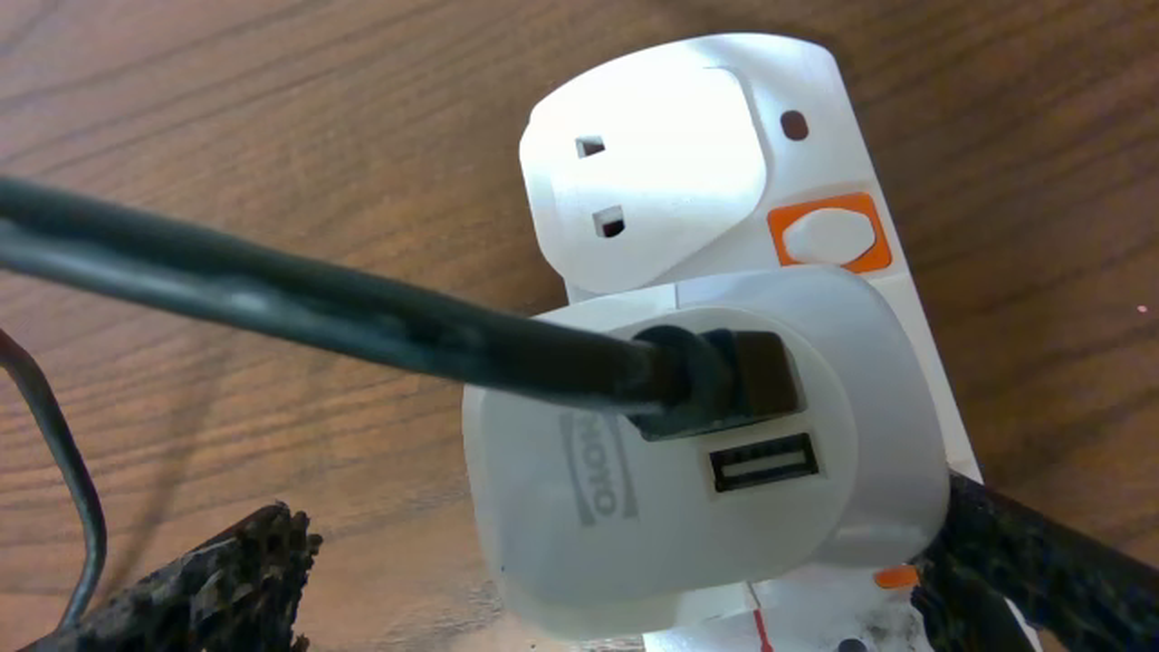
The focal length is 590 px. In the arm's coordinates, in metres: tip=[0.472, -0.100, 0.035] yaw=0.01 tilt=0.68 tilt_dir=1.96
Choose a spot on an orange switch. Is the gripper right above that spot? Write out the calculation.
Orange switch: pixel (830, 238)
Going straight down, the gripper lands at: (572, 538)
Gap right in the picture: about 0.045 m
Gap up in the picture: about 0.054 m
Picture right, in the arm's axes = (cos(yaw), sin(yaw)) = (cos(0.01), sin(0.01)) = (1.000, 0.010)
Picture up, in the arm's axes = (-sin(yaw), cos(yaw)) = (-0.010, 1.000)
Move = gap right * picture right + gap up * picture up = 0.045 * (1.000, 0.010) + 0.054 * (-0.010, 1.000) = (0.044, 0.054) m
New position = tip + move = (0.472, -0.100) + (0.044, 0.054) = (0.516, -0.046) m
Length of the move = sqrt(0.044^2 + 0.054^2) = 0.070 m
Lined up (within 0.02 m)? 0.070 >= 0.02, so no
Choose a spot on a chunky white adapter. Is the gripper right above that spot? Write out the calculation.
Chunky white adapter: pixel (690, 453)
Going straight down, the gripper lands at: (572, 538)
Gap right in the picture: about 0.020 m
Gap up in the picture: about 0.014 m
Picture right, in the arm's axes = (cos(yaw), sin(yaw)) = (cos(0.01), sin(0.01)) = (1.000, 0.010)
Picture up, in the arm's axes = (-sin(yaw), cos(yaw)) = (-0.010, 1.000)
Move = gap right * picture right + gap up * picture up = 0.020 * (1.000, 0.010) + 0.014 * (-0.010, 1.000) = (0.020, 0.014) m
New position = tip + move = (0.472, -0.100) + (0.020, 0.014) = (0.492, -0.086) m
Length of the move = sqrt(0.020^2 + 0.014^2) = 0.024 m
Lined up (within 0.02 m)? 0.024 >= 0.02, so no
